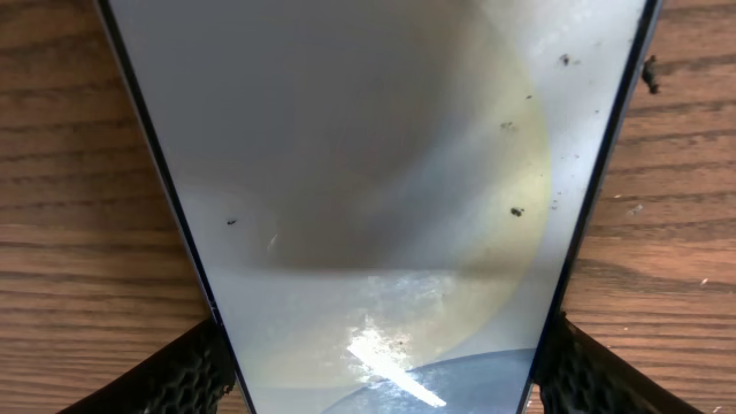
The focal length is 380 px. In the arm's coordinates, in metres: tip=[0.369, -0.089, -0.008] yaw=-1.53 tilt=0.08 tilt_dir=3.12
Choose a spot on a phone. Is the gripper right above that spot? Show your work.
Phone: at (382, 132)
Going straight down, the gripper lands at: (365, 340)
Offset right in the image: about 0.003 m
Offset up in the image: about 0.056 m
Image right, in the arm's axes = (cos(yaw), sin(yaw)) = (cos(-1.53), sin(-1.53)) = (0.041, -0.999)
Image up, in the arm's axes = (-sin(yaw), cos(yaw)) = (0.999, 0.041)
Move = offset right * image right + offset up * image up = 0.003 * (0.041, -0.999) + 0.056 * (0.999, 0.041) = (0.056, -0.001) m
Goal = tip + move = (0.369, -0.089) + (0.056, -0.001) = (0.425, -0.090) m
Length of the move = sqrt(0.056^2 + (-0.001)^2) = 0.056 m
Lined up (within 0.02 m)? 0.056 >= 0.02, so no
